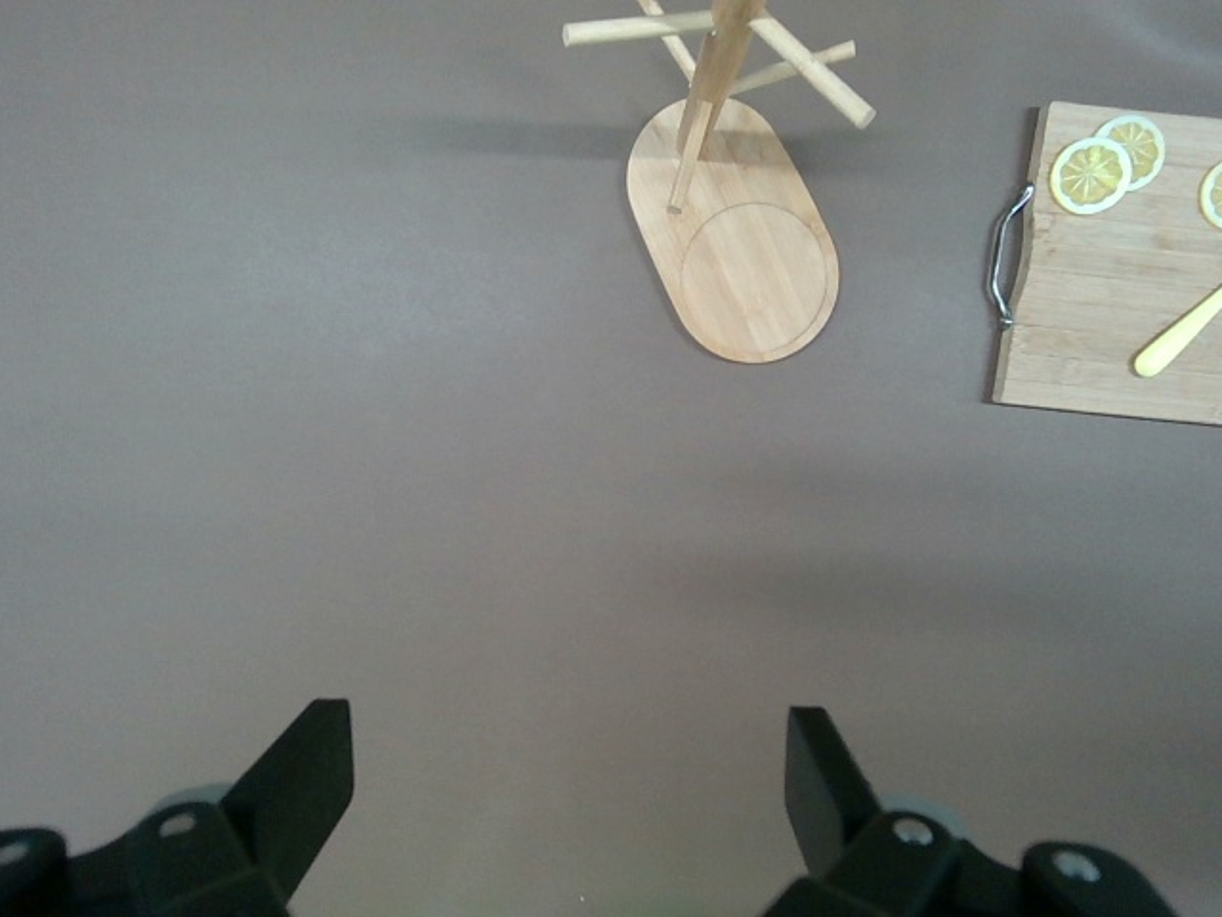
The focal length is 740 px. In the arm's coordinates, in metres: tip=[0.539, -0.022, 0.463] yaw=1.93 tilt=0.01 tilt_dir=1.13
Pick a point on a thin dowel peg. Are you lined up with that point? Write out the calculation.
Thin dowel peg: pixel (812, 75)
Spot straight below the gripper: (601, 487)
Gap right in the picture ~ 0.106 m
Gap up in the picture ~ 0.222 m
Picture right, in the arm's axes = (cos(yaw), sin(yaw)) = (cos(1.93), sin(1.93)) = (-0.352, 0.936)
Picture up, in the arm's axes = (-sin(yaw), cos(yaw)) = (-0.936, -0.352)
Move = gap right * picture right + gap up * picture up = 0.106 * (-0.352, 0.936) + 0.222 * (-0.936, -0.352) = (-0.245, 0.021) m
Goal = tip + move = (0.539, -0.022) + (-0.245, 0.021) = (0.294, -0.001) m
Distance to move = sqrt((-0.245)**2 + 0.021**2) = 0.246 m
Lined up (within 0.02 m)? 0.246 >= 0.02, so no
